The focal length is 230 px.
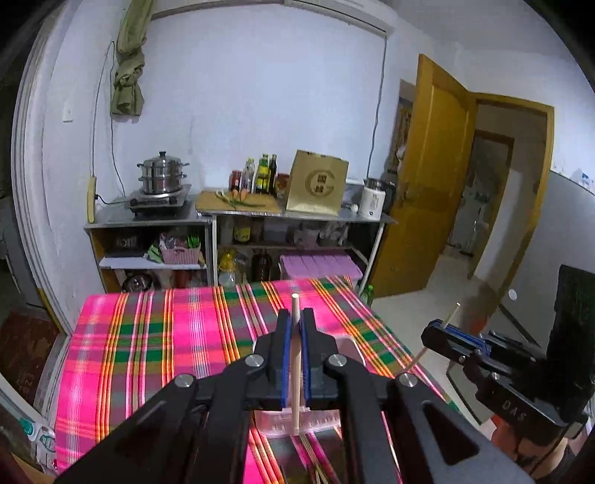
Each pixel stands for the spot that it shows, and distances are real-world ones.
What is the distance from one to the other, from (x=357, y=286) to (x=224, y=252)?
0.957 meters

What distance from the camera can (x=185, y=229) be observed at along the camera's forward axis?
1100mm

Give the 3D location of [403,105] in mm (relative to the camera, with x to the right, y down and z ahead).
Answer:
(889, -1218, 1403)

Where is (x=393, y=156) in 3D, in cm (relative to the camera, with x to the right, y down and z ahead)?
(80.8, -80.2, 160.8)

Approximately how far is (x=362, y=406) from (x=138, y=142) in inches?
64.63

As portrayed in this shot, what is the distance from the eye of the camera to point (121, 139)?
102.4cm

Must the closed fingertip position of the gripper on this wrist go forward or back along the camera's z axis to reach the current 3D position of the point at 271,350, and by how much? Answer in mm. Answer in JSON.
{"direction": "back", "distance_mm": 46}

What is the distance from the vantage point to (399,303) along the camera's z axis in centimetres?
178.5

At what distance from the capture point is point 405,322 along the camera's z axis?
157.9 cm

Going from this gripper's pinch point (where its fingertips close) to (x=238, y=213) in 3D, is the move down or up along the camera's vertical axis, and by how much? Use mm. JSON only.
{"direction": "up", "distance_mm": 237}

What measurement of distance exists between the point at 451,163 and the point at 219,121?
171.7 centimetres

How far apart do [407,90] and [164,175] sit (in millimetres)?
1882

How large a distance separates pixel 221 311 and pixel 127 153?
1342 mm

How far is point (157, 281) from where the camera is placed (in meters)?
1.307

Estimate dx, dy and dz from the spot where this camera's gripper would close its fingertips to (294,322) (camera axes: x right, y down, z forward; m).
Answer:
(0.000, 0.000, -0.014)

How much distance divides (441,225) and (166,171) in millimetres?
2066

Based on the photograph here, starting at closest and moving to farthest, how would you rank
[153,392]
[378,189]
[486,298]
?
[153,392]
[378,189]
[486,298]

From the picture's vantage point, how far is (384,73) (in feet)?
4.062

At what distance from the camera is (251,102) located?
1194 millimetres

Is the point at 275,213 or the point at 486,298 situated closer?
the point at 275,213

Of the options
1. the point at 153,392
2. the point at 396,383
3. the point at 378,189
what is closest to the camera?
the point at 396,383

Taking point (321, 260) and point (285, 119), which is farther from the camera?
point (321, 260)

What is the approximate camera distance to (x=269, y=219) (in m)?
1.487

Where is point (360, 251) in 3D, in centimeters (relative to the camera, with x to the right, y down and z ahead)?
(49.1, -3.6, 165.4)

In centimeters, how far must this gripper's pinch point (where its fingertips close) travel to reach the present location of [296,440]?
29.4

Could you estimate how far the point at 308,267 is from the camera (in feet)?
4.866
